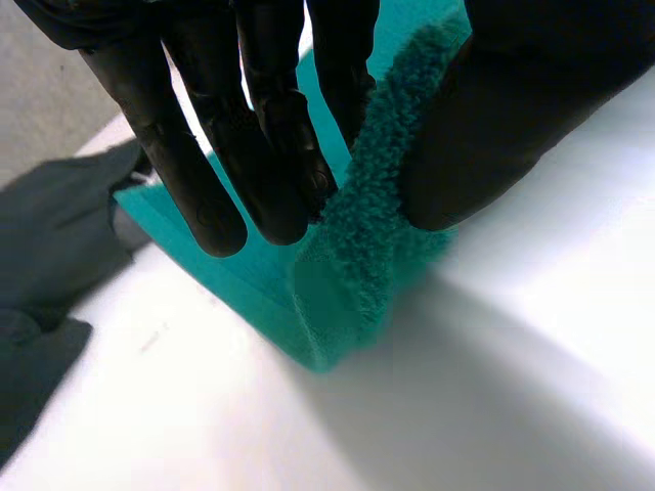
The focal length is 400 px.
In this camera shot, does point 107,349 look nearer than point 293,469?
No

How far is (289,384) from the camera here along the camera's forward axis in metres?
0.217

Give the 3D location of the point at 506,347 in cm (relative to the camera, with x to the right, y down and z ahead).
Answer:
(8.1, 4.5, 18.3)

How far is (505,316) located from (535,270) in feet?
0.094

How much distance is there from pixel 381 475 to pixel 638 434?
0.101m

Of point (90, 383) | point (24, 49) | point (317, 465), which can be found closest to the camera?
point (317, 465)

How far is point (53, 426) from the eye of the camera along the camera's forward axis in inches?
10.13

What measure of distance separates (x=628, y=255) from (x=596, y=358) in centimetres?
5.4

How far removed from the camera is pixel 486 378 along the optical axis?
0.179 metres

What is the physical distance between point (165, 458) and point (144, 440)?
0.066 feet

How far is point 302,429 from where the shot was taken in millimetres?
200

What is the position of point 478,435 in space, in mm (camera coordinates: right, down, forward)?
(64, 79, 169)

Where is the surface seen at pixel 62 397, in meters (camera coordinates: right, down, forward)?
(-0.178, 0.100, 0.267)

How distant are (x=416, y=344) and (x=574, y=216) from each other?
0.344 feet

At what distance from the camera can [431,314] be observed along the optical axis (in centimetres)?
20.5

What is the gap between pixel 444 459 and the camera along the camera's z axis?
0.169 metres

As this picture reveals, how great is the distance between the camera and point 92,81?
0.655m

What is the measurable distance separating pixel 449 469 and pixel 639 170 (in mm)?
176

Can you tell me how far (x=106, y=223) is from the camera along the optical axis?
1.002ft

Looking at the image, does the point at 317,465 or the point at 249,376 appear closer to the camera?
the point at 317,465

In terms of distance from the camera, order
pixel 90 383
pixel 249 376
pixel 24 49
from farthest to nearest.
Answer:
pixel 24 49 > pixel 90 383 > pixel 249 376

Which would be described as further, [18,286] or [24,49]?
[24,49]

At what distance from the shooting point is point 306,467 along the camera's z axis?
0.621 feet
